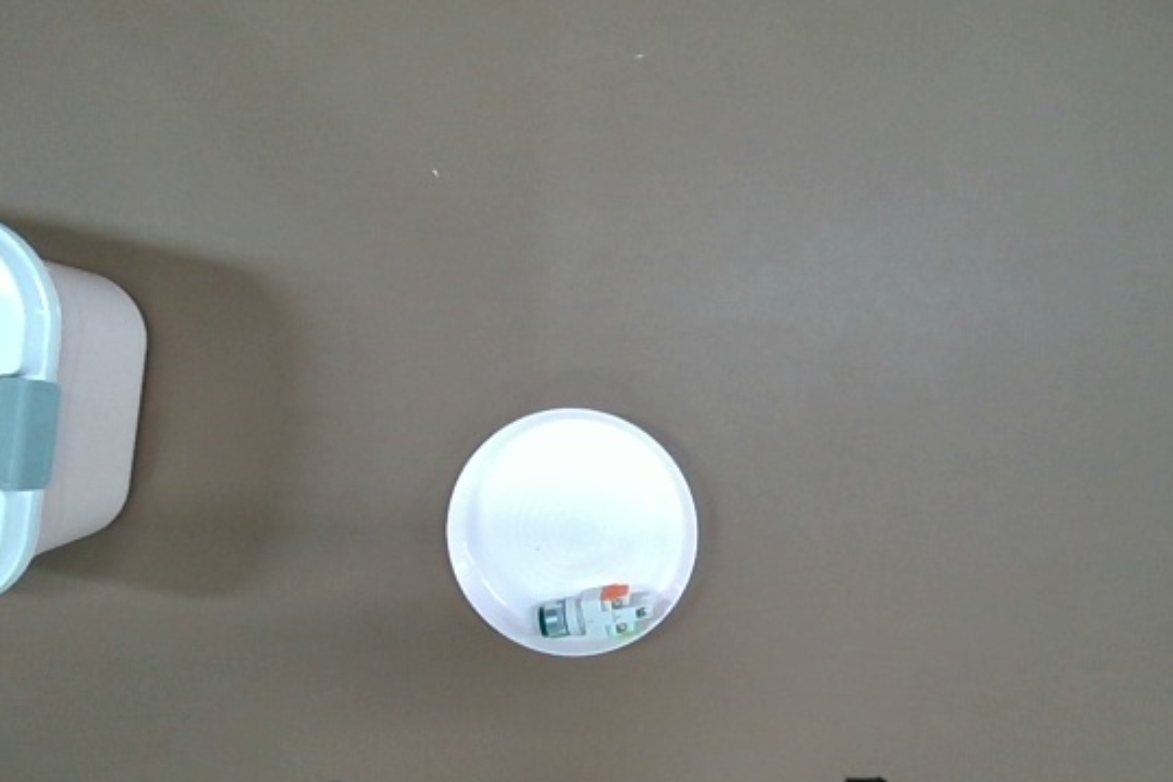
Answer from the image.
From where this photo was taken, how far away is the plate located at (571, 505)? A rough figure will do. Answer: Roughly 63 cm from the viewpoint.
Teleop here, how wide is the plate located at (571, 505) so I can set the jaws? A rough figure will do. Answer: Something like 18 cm.
